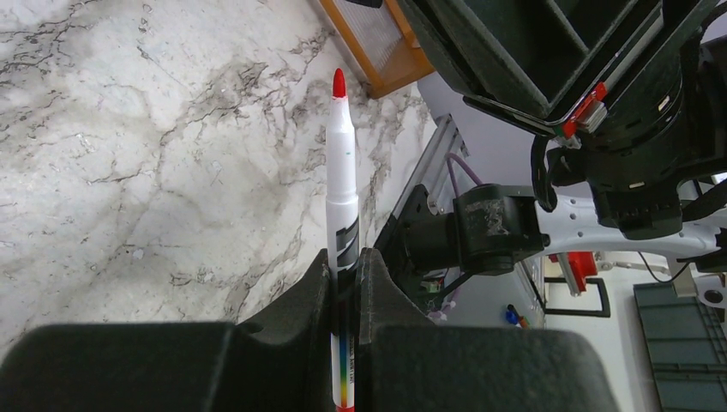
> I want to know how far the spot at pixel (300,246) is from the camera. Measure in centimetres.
The spot at pixel (300,246) sits about 31.5 centimetres away.
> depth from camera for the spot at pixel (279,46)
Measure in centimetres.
Estimated at 34.9 centimetres.
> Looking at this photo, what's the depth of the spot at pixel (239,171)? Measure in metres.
0.281 metres, roughly.
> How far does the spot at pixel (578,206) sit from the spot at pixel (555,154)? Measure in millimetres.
Looks like 171 millimetres.
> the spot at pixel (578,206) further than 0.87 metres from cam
nope
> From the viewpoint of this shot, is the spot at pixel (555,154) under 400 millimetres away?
yep
